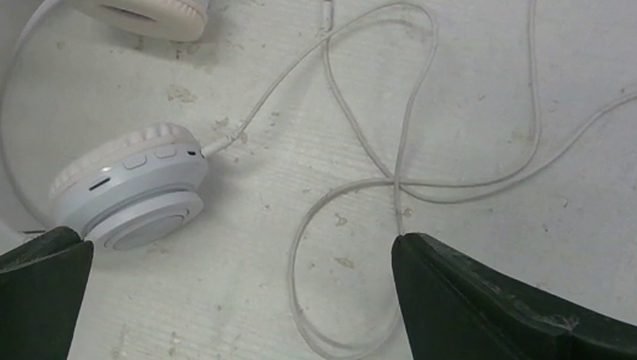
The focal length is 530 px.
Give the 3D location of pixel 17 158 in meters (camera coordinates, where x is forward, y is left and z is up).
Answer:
(0.341, 0.207, 0.015)

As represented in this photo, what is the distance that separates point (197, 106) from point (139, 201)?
9.5cm

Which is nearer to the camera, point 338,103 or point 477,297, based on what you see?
point 477,297

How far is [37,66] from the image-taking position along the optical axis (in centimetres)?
35.0

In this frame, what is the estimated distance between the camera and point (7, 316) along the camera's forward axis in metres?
0.095

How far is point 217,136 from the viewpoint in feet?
1.075

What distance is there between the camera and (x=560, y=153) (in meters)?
0.302

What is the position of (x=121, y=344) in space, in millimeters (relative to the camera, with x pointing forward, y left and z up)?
(314, 121, -102)

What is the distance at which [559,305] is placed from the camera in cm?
9.5

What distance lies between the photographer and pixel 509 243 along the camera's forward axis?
0.984 feet

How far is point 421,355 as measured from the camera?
131 millimetres

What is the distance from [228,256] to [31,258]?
0.685ft

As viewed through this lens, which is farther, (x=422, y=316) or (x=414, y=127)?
(x=414, y=127)

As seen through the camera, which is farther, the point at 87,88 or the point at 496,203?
the point at 87,88

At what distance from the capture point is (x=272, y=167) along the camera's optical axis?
0.320 metres

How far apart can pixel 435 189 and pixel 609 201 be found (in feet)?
0.288

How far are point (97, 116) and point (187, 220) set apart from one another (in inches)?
3.90
